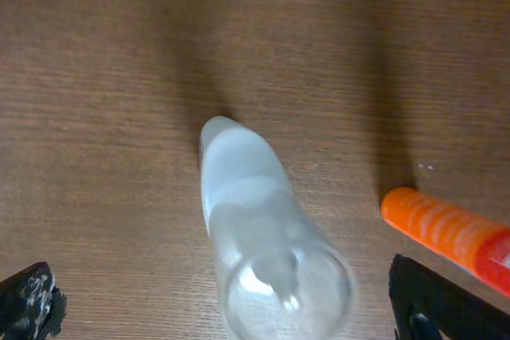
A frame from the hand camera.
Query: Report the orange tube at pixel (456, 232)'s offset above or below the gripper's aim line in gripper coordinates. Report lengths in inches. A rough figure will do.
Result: The gripper should go 1in down.
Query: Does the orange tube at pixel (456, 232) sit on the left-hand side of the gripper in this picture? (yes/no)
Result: no
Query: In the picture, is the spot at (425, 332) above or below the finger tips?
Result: The spot at (425, 332) appears below the finger tips in the picture.
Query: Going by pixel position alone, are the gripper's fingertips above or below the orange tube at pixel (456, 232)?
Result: In the picture, the gripper's fingertips are below the orange tube at pixel (456, 232).
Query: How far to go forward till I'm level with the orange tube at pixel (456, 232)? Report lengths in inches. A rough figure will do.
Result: Still 2in.
